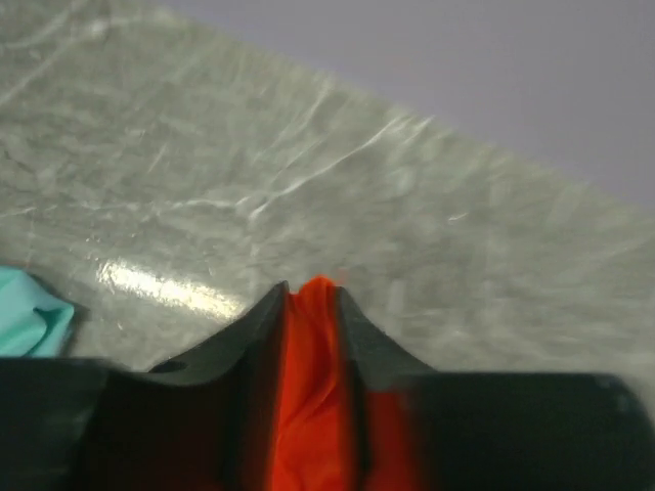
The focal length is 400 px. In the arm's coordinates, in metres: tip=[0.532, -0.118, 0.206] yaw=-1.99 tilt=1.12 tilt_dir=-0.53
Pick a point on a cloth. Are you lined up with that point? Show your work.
Cloth: at (35, 319)
Spot straight below the gripper: (269, 319)
Gap right in the picture ≈ -0.157 m
Gap up in the picture ≈ -0.006 m
Picture right, in the arm's axes = (cos(yaw), sin(yaw)) = (cos(-1.99), sin(-1.99)) = (-0.407, -0.913)
Picture up, in the arm's axes = (-sin(yaw), cos(yaw)) = (0.913, -0.407)
Move = gap right * picture right + gap up * picture up = -0.157 * (-0.407, -0.913) + (-0.006) * (0.913, -0.407) = (0.058, 0.146) m
Target = tip + move = (0.532, -0.118) + (0.058, 0.146) = (0.590, 0.028) m
Distance to move = sqrt(0.058^2 + 0.146^2) = 0.157 m
Lined up (within 0.02 m)? 0.157 >= 0.02, so no
